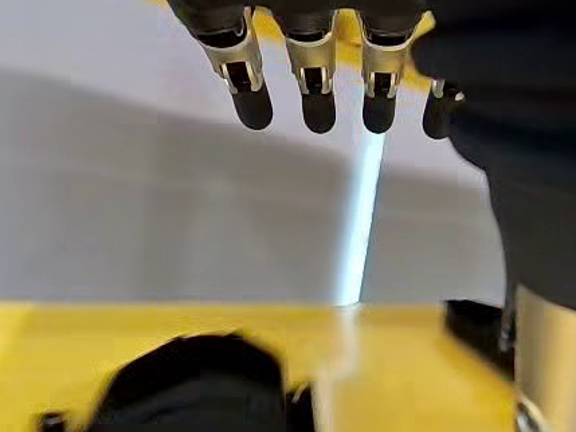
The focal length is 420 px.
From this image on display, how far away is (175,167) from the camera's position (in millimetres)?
833

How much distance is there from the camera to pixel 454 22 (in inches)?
2.25

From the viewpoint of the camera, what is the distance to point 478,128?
0.195 feet

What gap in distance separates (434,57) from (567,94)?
0.067 feet

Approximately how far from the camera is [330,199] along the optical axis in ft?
3.097

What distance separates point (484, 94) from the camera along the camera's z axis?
0.058m

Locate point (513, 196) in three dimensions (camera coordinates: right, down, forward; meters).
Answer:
(0.033, -0.003, 0.058)

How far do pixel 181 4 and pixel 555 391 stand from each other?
0.355 ft

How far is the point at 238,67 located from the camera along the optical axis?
0.152 metres

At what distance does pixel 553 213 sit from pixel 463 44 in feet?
0.086

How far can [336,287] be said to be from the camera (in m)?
0.974

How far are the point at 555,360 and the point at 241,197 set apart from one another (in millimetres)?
824

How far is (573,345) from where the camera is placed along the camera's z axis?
6.1 centimetres

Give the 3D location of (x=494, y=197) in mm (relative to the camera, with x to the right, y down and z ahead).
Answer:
(32, -3, 63)

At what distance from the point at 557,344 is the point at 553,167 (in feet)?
0.103

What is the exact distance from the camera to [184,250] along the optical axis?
854 millimetres

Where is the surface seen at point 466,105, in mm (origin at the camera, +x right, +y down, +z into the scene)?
(28, -17, 62)
